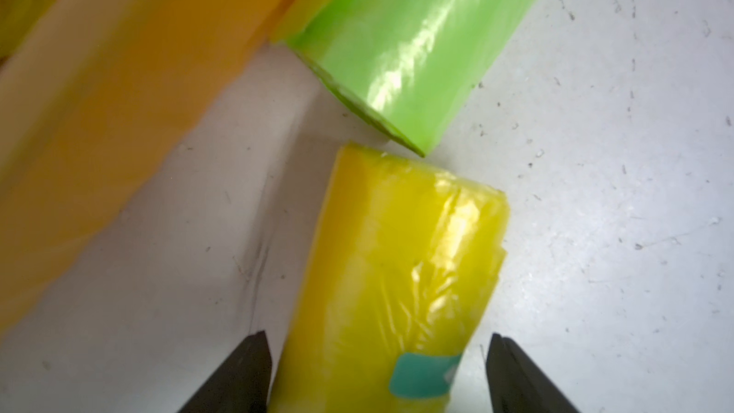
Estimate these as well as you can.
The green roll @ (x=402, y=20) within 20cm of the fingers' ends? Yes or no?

yes

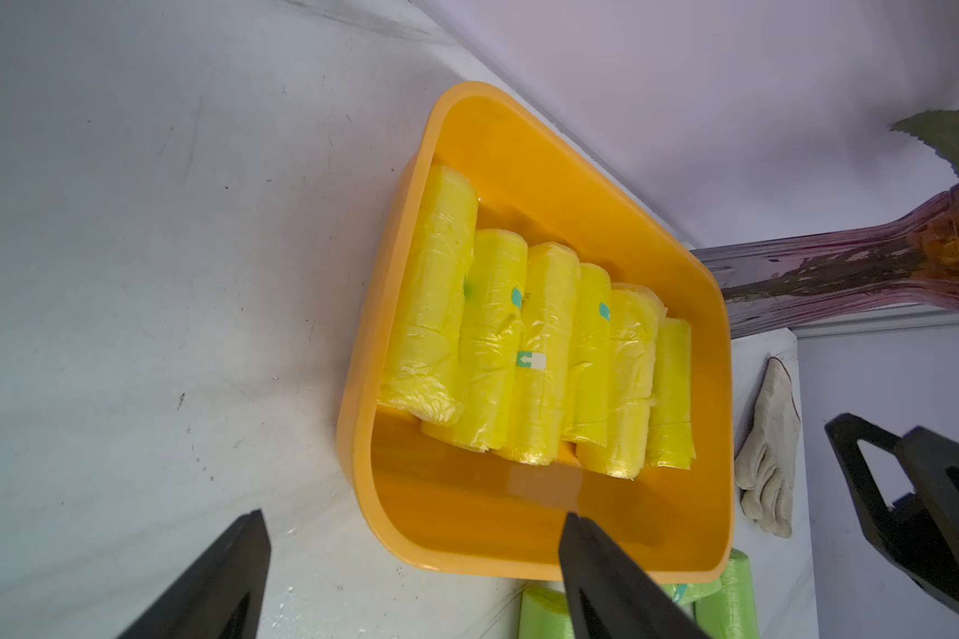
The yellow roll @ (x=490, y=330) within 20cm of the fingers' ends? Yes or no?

yes

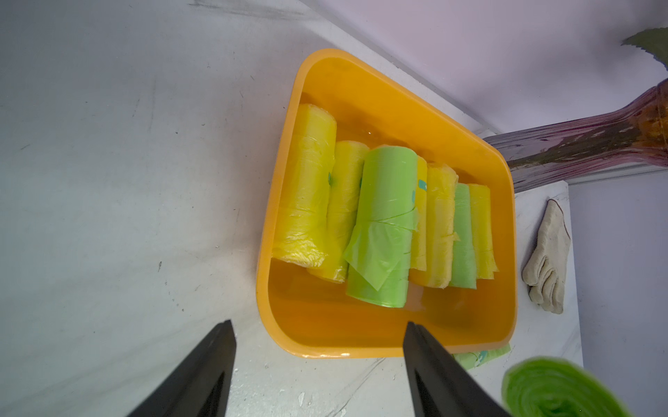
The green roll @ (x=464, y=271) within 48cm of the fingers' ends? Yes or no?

yes

